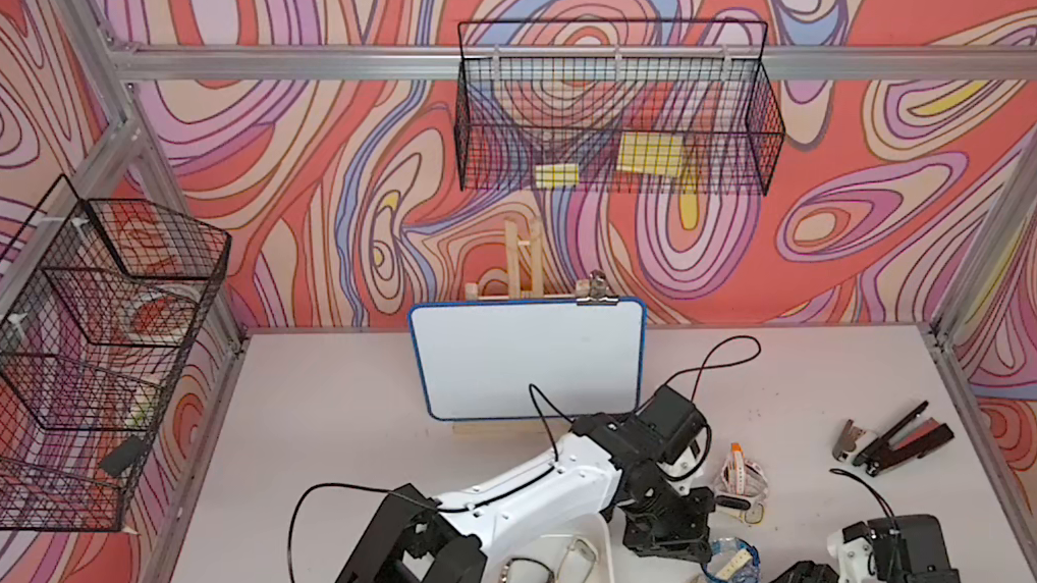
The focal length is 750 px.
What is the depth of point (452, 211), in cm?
109.4
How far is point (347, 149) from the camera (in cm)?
102.8
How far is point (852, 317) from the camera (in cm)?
126.7
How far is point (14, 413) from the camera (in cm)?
72.4
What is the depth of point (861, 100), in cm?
97.7
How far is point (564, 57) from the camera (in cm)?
89.2
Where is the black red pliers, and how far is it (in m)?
(915, 433), 1.075 m
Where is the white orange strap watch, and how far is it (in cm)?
(739, 475), 98.7 cm
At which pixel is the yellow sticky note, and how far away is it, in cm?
(649, 153), 91.1 cm
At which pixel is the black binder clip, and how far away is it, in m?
(596, 297), 0.921 m
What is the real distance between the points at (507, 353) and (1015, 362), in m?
0.739
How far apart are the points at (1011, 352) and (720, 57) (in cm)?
61.8
